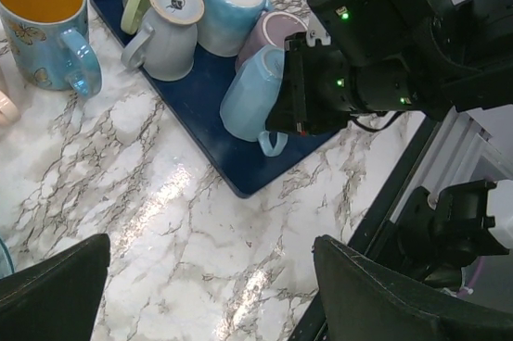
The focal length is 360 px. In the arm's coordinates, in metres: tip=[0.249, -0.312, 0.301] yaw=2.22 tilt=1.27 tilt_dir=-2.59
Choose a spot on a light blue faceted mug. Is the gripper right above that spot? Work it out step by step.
Light blue faceted mug: pixel (249, 100)
Spot straight below the gripper: (144, 304)
Error right in the picture: about 0.098 m
Error up in the picture: about 0.235 m
Picture right, in the arm's axes = (cos(yaw), sin(yaw)) = (cos(2.22), sin(2.22)) = (-0.605, 0.797)
Picture up, in the arm's axes = (-sin(yaw), cos(yaw)) = (-0.797, -0.605)
Move = error right * picture right + error up * picture up = 0.098 * (-0.605, 0.797) + 0.235 * (-0.797, -0.605) = (-0.247, -0.064) m
Target = tip + move = (0.249, -0.312) + (-0.247, -0.064) = (0.002, -0.376) m
Distance to move = sqrt((-0.247)^2 + (-0.064)^2) = 0.255 m
Lined up (within 0.02 m)? 0.255 >= 0.02, so no
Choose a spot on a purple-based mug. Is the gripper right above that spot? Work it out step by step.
Purple-based mug: pixel (274, 26)
Spot straight below the gripper: (144, 304)
Error right in the picture: about 0.129 m
Error up in the picture: about 0.347 m
Picture right, in the arm's axes = (cos(yaw), sin(yaw)) = (cos(2.22), sin(2.22)) = (-0.605, 0.797)
Picture up, in the arm's axes = (-sin(yaw), cos(yaw)) = (-0.797, -0.605)
Move = error right * picture right + error up * picture up = 0.129 * (-0.605, 0.797) + 0.347 * (-0.797, -0.605) = (-0.355, -0.107) m
Target = tip + move = (0.249, -0.312) + (-0.355, -0.107) = (-0.106, -0.419) m
Distance to move = sqrt((-0.355)^2 + (-0.107)^2) = 0.371 m
Lined up (within 0.02 m)? 0.371 >= 0.02, so no
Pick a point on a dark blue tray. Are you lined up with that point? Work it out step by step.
Dark blue tray: pixel (193, 97)
Spot straight below the gripper: (144, 304)
Error right in the picture: about 0.042 m
Error up in the picture: about 0.276 m
Picture right, in the arm's axes = (cos(yaw), sin(yaw)) = (cos(2.22), sin(2.22)) = (-0.605, 0.797)
Picture up, in the arm's axes = (-sin(yaw), cos(yaw)) = (-0.797, -0.605)
Move = error right * picture right + error up * picture up = 0.042 * (-0.605, 0.797) + 0.276 * (-0.797, -0.605) = (-0.245, -0.134) m
Target = tip + move = (0.249, -0.312) + (-0.245, -0.134) = (0.004, -0.446) m
Distance to move = sqrt((-0.245)^2 + (-0.134)^2) = 0.279 m
Lined up (within 0.02 m)? 0.279 >= 0.02, so no
